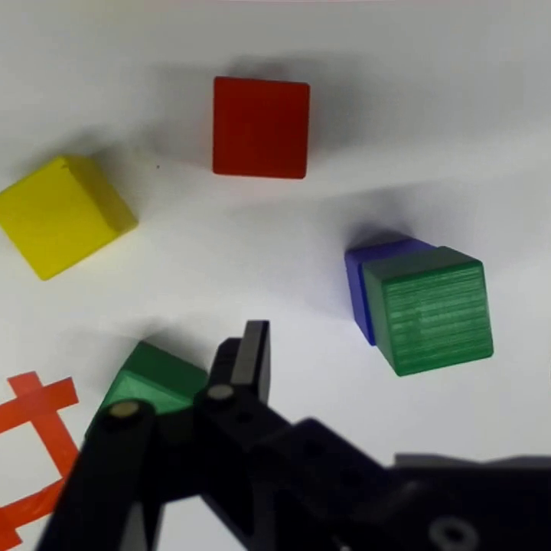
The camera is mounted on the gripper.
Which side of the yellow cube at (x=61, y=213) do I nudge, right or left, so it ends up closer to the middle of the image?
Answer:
Left.
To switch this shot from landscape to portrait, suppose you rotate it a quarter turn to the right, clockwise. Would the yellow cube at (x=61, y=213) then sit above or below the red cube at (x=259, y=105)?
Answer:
Above.
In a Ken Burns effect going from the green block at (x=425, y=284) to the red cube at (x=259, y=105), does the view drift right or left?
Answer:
Left.
